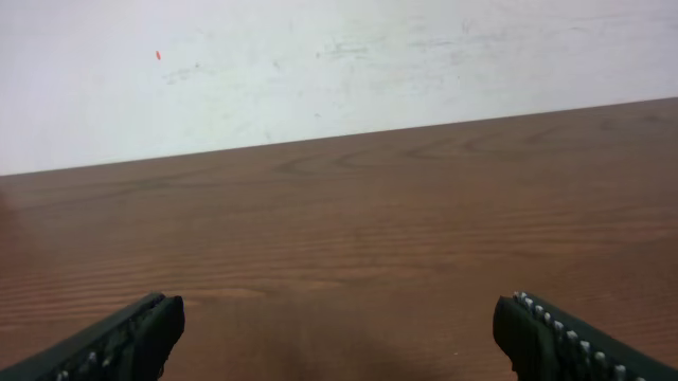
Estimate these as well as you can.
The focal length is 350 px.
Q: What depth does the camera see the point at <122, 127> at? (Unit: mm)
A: Approximately 578 millimeters
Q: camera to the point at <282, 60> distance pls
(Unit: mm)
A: Approximately 550 millimeters
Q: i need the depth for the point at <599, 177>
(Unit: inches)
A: Approximately 17.2 inches
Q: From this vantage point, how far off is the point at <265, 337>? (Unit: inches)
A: Approximately 11.0 inches
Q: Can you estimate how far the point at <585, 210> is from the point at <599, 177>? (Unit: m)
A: Approximately 0.087 meters
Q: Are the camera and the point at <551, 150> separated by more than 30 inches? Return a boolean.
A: False
